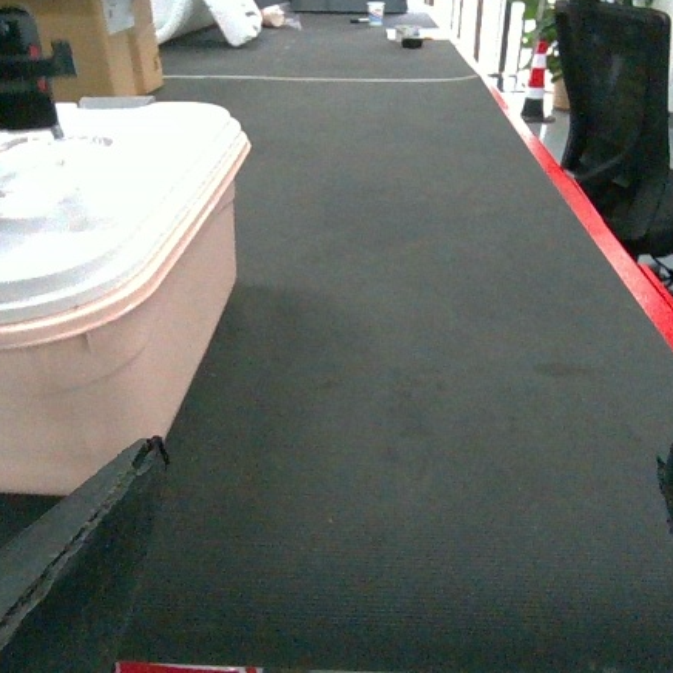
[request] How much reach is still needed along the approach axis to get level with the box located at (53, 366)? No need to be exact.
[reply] roughly 6 in
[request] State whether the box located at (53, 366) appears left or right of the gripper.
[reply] left
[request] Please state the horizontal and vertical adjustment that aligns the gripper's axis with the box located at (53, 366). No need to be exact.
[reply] left: 6 in; down: 4 in
